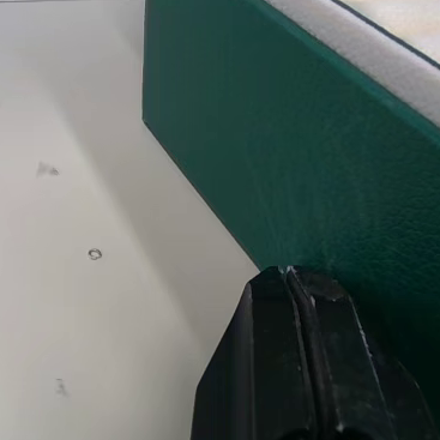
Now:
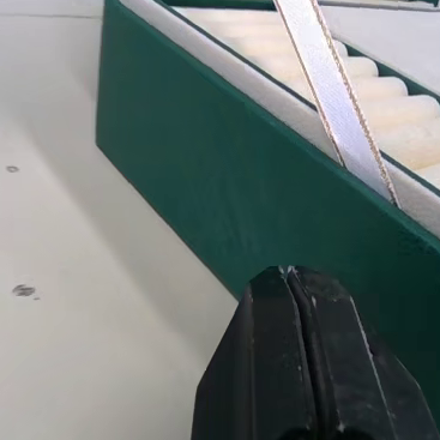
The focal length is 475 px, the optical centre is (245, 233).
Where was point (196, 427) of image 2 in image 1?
on the gripper
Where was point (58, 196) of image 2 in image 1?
[123, 298]
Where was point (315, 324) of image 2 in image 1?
on the gripper
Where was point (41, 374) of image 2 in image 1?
out of view
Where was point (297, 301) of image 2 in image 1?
on the gripper
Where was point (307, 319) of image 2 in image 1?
on the gripper
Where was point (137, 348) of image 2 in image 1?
out of view
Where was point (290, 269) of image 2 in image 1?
on the gripper
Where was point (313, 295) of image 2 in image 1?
on the gripper
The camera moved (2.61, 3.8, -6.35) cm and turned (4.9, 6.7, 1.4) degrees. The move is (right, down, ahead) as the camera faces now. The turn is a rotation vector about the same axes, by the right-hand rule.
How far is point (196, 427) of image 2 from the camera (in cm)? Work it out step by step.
In image 1: it moves with the camera, so can't triangulate
Depth ≈ 6.5 cm
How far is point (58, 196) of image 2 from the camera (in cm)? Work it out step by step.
In image 1: (123, 298)
Lens distortion: small
With the camera's turn undone = (123, 298) rotated by (-4.9, -6.7, -1.4) degrees = (61, 347)
Parallax in y = 347 − 196 = 151 px
Pixels from centre = 347 − 233 = 114 px
Depth = (focal length × move down − pixels from centre × move ahead) / parallax = (475 × 3.8 − 114 × (-6.35)) / 151 = (1805 − (-723.9)) / 151 = 2528.9 / 151 = 16.7 cm
